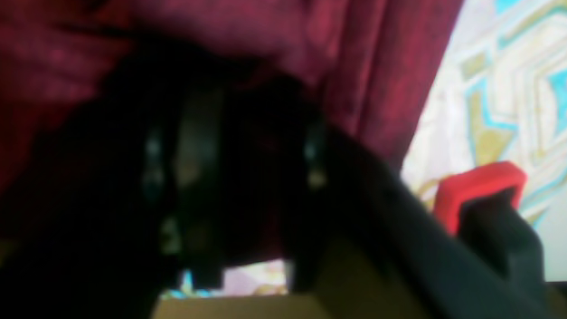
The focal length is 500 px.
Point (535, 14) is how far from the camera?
Approximately 13.7 centimeters.
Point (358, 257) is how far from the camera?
Approximately 7.8 centimeters.
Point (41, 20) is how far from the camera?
Approximately 8.4 centimeters.
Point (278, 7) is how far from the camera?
Approximately 9.5 centimeters.
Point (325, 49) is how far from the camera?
Approximately 10.4 centimeters.
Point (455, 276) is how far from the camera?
Approximately 6.6 centimeters.
